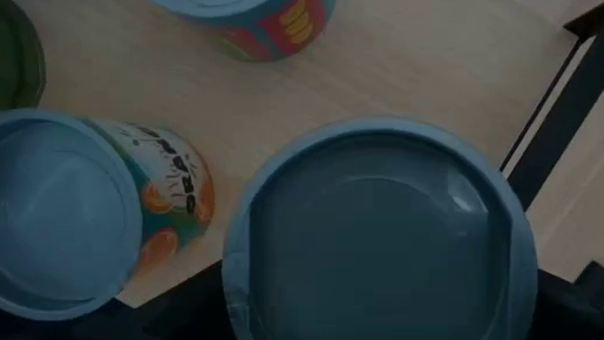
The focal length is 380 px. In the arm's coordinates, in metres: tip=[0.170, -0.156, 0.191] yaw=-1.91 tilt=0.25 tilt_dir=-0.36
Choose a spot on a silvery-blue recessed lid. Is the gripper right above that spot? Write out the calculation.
Silvery-blue recessed lid: pixel (378, 263)
Where the gripper would land: (373, 267)
Error right in the picture ≈ -0.001 m
Error up in the picture ≈ 0.008 m
Picture right, in the arm's axes = (cos(yaw), sin(yaw)) = (cos(-1.91), sin(-1.91)) = (-0.333, -0.943)
Picture up, in the arm's axes = (-sin(yaw), cos(yaw)) = (0.943, -0.333)
Move = error right × picture right + error up × picture up = -0.001 × (-0.333, -0.943) + 0.008 × (0.943, -0.333) = (0.008, -0.002) m
New position = tip + move = (0.170, -0.156) + (0.008, -0.002) = (0.178, -0.158) m
Length of the move = √(0.008² + (-0.002)²) = 0.008 m
Lined up (within 0.02 m)? 0.008 < 0.02, so yes
